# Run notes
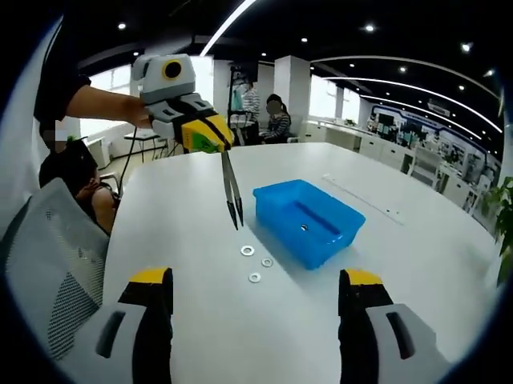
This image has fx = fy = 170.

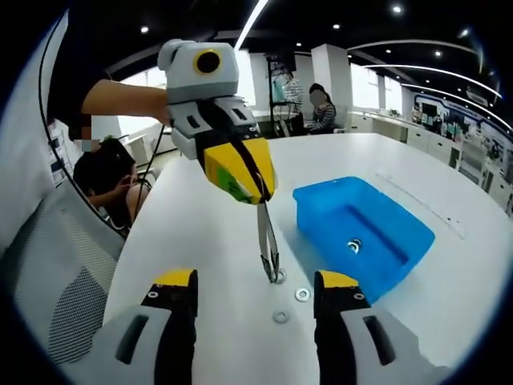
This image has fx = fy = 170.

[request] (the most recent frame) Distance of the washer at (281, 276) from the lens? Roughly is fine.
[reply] 17 cm.
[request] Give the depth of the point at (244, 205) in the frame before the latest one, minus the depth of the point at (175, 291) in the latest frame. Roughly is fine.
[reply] 27 cm.
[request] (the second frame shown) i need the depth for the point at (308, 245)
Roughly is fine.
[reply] 20 cm.
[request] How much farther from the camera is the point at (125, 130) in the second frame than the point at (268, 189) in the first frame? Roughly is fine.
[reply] 301 cm.
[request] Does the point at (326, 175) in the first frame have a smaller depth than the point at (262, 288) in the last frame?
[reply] No.
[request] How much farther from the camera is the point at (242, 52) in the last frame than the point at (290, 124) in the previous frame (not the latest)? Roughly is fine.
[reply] 103 cm.
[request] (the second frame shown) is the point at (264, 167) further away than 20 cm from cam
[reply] No.
